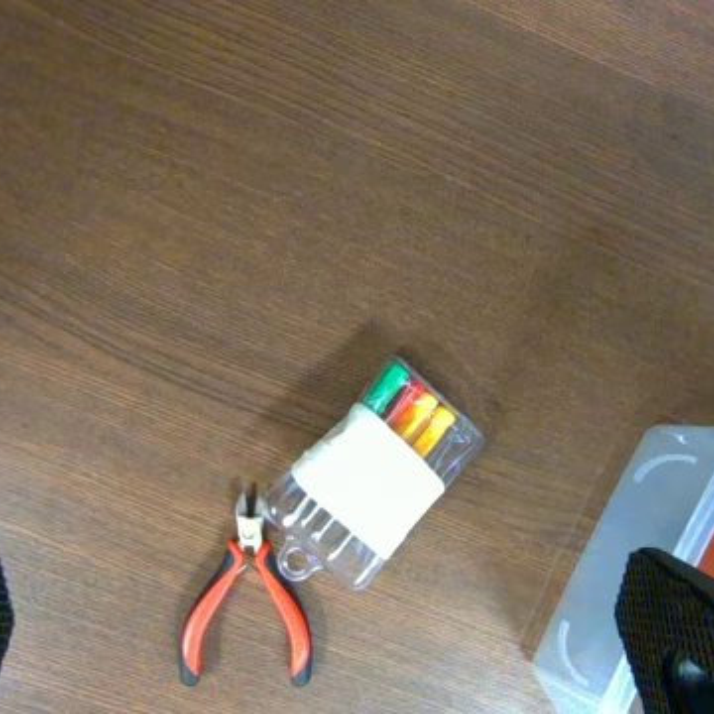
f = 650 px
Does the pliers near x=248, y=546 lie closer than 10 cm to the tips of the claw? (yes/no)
No.

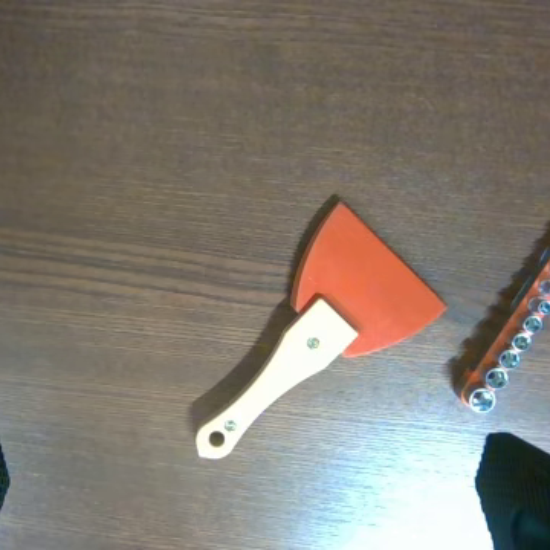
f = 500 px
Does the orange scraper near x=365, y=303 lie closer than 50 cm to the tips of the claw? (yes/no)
Yes.

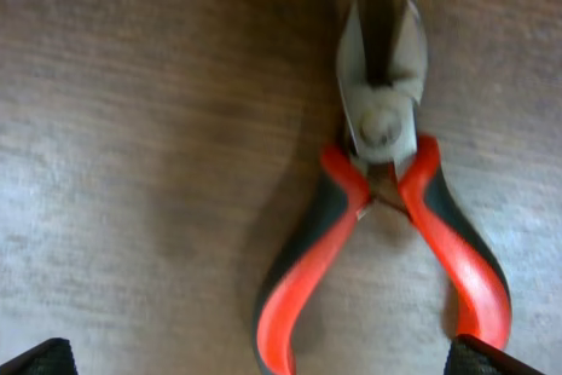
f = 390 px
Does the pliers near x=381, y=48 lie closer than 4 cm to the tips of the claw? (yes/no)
No.

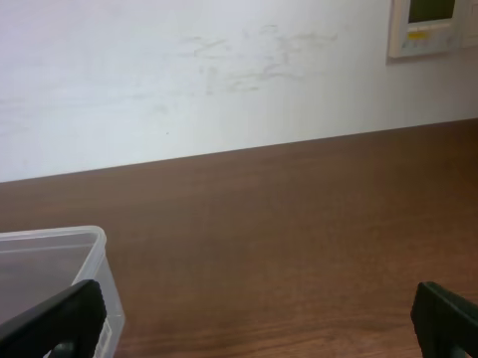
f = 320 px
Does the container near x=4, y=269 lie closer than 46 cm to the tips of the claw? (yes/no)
Yes.

